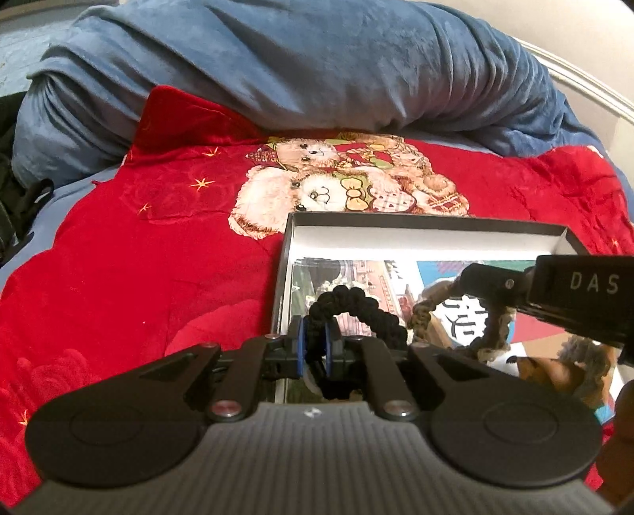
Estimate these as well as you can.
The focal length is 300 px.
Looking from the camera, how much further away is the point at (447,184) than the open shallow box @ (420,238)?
The extra depth of the point at (447,184) over the open shallow box @ (420,238) is 132 millimeters.

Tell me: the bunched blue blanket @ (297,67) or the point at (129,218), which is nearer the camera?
Of the bunched blue blanket @ (297,67) and the point at (129,218), the camera is closer to the point at (129,218).

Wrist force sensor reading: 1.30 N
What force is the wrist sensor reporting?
The wrist sensor is reporting a force of 1.30 N.

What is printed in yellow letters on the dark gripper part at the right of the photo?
The letters are white or grey, reading "DAS".

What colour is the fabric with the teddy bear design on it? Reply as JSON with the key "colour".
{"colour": "red"}

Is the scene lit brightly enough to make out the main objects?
Yes, the scene is lit well enough to see the main objects clearly.

